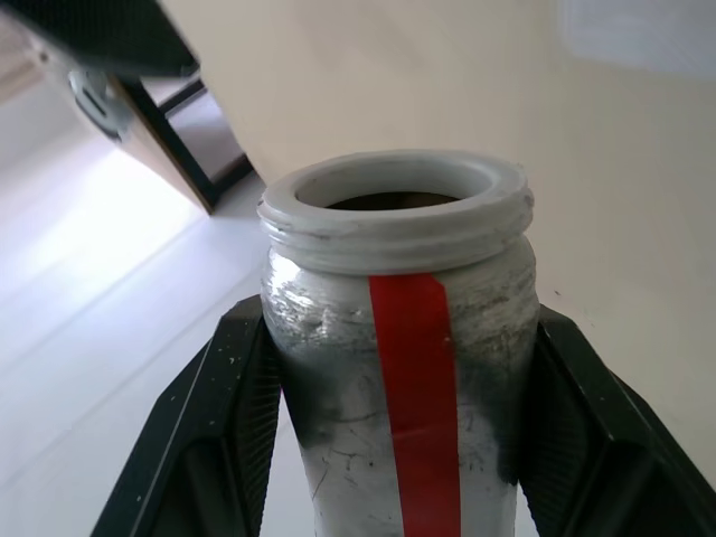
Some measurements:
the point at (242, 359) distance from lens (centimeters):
6.9
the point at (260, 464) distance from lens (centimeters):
7.3
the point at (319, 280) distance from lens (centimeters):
6.4
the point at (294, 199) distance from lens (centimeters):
7.0
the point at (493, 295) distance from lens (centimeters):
6.3
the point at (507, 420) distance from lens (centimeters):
7.2
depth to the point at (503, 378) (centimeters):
6.8
